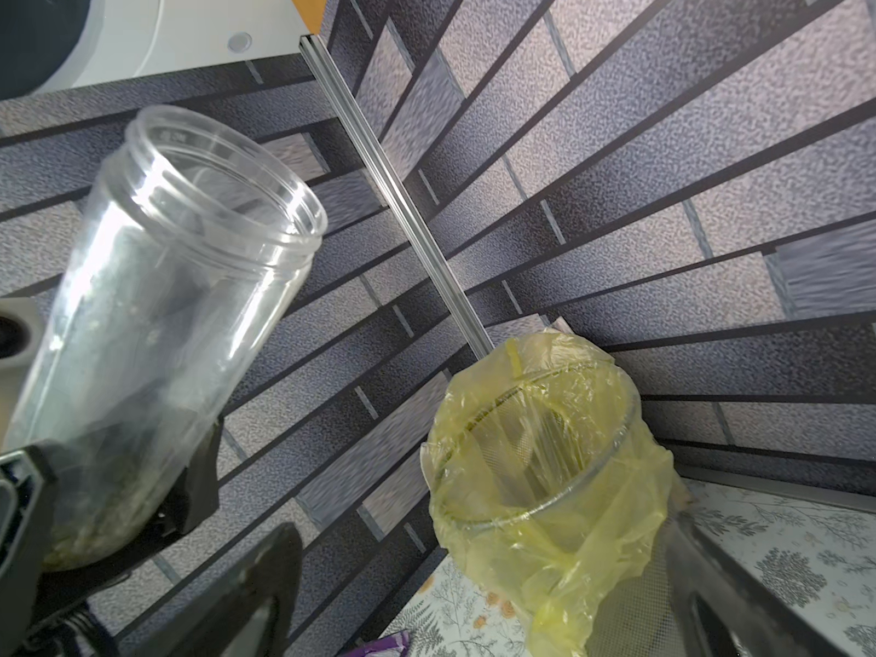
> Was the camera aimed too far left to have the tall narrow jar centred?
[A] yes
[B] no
B
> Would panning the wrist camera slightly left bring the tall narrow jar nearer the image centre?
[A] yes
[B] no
A
